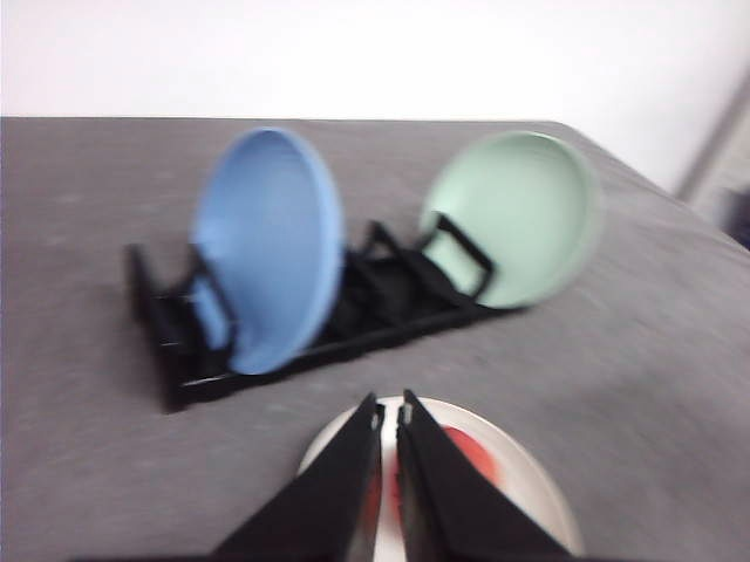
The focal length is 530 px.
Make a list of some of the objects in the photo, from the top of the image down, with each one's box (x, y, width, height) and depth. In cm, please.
blue plate: [192, 129, 151, 246], 46.4 cm
green plate: [421, 131, 179, 177], 60.2 cm
black dish rack: [125, 214, 399, 197], 56.8 cm
white plate: [299, 396, 285, 166], 42.7 cm

